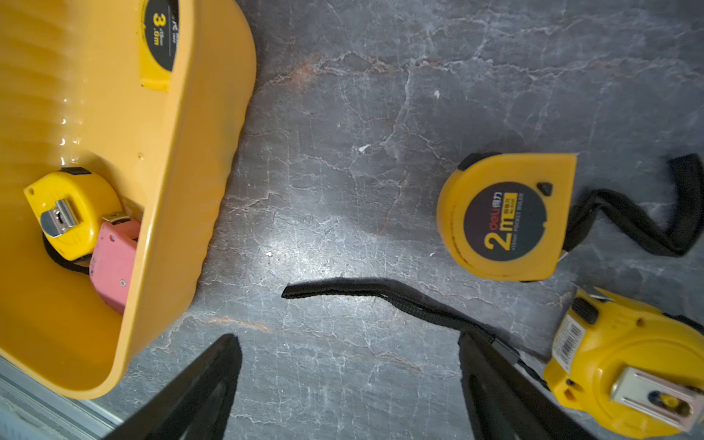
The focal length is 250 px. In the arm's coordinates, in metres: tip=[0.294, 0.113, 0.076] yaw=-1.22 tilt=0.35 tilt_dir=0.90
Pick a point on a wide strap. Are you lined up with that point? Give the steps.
Wide strap: at (381, 294)
Where the gripper would land: (368, 278)
Error right in the picture ≈ 0.008 m
Error up in the picture ≈ -0.009 m
Picture right, in the arm's axes = (cos(yaw), sin(yaw)) = (cos(-1.22), sin(-1.22)) = (0.344, -0.939)
Picture up, in the arm's axes = (-sin(yaw), cos(yaw)) = (0.939, 0.344)
Move = error right × picture right + error up × picture up = 0.008 × (0.344, -0.939) + (-0.009) × (0.939, 0.344) = (-0.006, -0.011) m
Goal = tip + move = (0.294, 0.113) + (-0.006, -0.011) = (0.288, 0.102) m
Distance to move = √((-0.006)² + (-0.011)²) = 0.013 m
Lined up (within 0.02 m)? 0.013 < 0.02, so yes
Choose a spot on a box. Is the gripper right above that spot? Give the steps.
Box: at (190, 190)
Where the gripper would land: (368, 278)
Error right in the picture ≈ -0.088 m
Error up in the picture ≈ 0.056 m
Picture right, in the arm's axes = (cos(yaw), sin(yaw)) = (cos(-1.22), sin(-1.22)) = (0.344, -0.939)
Picture up, in the arm's axes = (-sin(yaw), cos(yaw)) = (0.939, 0.344)
Move = error right × picture right + error up × picture up = -0.088 × (0.344, -0.939) + 0.056 × (0.939, 0.344) = (0.022, 0.102) m
Goal = tip + move = (0.294, 0.113) + (0.022, 0.102) = (0.316, 0.215) m
Distance to move = √(0.022² + 0.102²) = 0.104 m
Lined up (within 0.02 m)? 0.104 ≥ 0.02, so no
